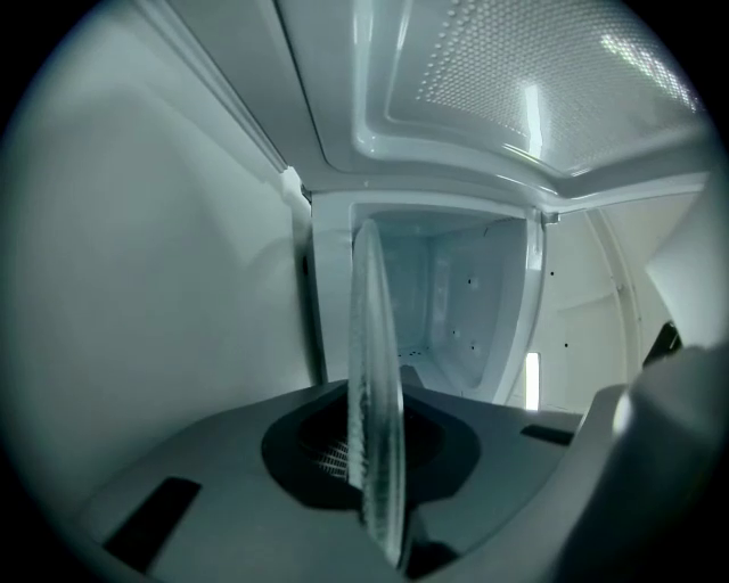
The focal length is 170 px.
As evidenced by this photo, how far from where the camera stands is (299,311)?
15.1 cm

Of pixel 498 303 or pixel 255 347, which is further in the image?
pixel 498 303

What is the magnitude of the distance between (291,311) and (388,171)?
12.3 cm

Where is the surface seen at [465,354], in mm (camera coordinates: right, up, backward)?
(182, -109, -273)

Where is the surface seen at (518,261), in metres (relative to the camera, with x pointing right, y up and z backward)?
(0.162, 0.034, -0.142)

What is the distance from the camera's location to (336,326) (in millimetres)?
138

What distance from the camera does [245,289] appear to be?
7.6cm

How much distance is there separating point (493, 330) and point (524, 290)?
7.1cm

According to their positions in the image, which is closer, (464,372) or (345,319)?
(345,319)

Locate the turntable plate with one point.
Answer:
(373, 421)

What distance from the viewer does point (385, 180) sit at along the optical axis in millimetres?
97

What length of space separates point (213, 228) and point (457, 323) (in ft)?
1.187

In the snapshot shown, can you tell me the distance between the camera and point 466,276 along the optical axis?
27.0cm

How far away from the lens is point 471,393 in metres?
0.221

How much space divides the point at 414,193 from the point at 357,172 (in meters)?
0.051

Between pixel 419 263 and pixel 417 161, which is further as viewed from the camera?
pixel 419 263

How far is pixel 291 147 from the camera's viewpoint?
6.0 cm

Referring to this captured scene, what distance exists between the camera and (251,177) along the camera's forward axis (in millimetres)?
72
